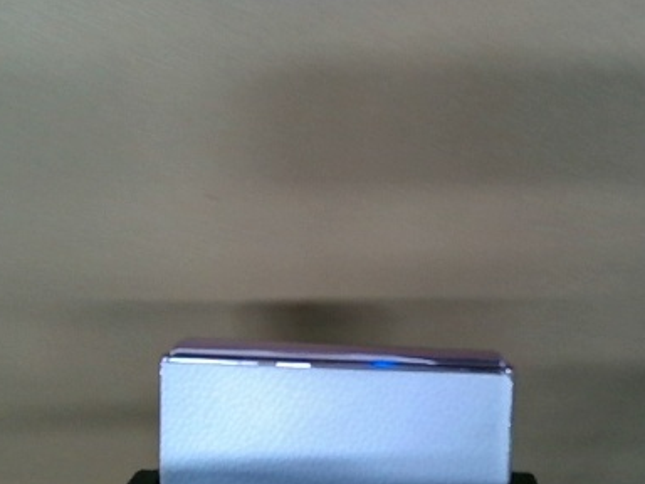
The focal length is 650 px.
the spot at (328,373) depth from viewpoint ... 14.4 cm
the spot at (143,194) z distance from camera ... 17.5 cm
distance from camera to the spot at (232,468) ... 14.6 cm
